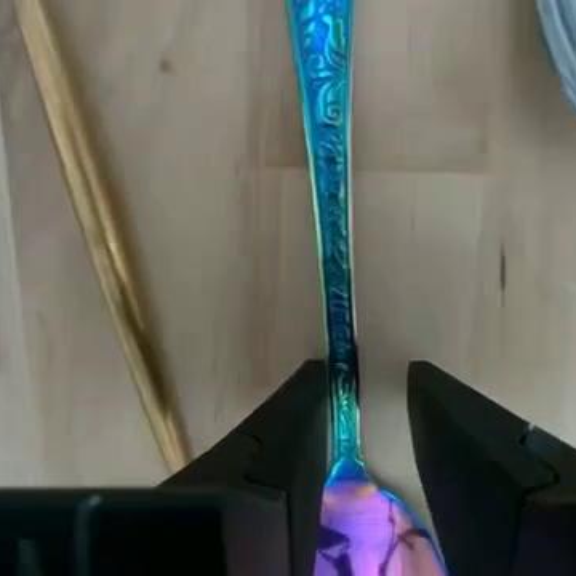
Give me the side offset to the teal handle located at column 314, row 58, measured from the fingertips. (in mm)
Left 13 millimetres.
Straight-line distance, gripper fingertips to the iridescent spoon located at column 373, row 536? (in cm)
3.1 centimetres.
